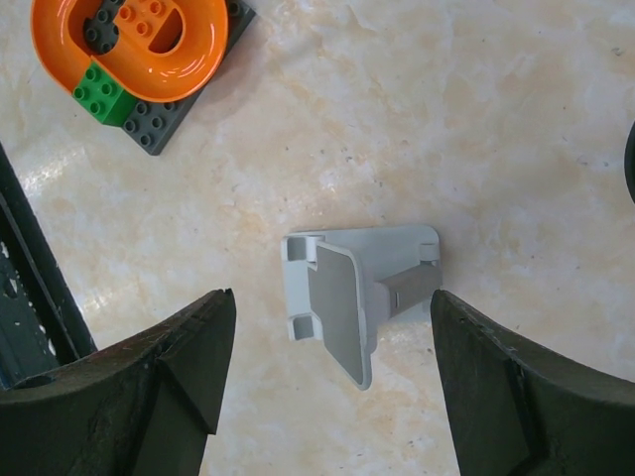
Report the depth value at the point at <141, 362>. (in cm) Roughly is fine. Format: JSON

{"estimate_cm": 9}

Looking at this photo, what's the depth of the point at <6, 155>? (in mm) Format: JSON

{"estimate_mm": 381}

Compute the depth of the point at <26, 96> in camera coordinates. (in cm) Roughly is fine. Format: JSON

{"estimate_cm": 36}

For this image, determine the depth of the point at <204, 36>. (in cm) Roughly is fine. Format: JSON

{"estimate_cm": 28}

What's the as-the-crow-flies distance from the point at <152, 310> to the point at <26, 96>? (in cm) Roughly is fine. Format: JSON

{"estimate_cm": 20}

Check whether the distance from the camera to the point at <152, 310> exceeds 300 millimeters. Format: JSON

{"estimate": true}

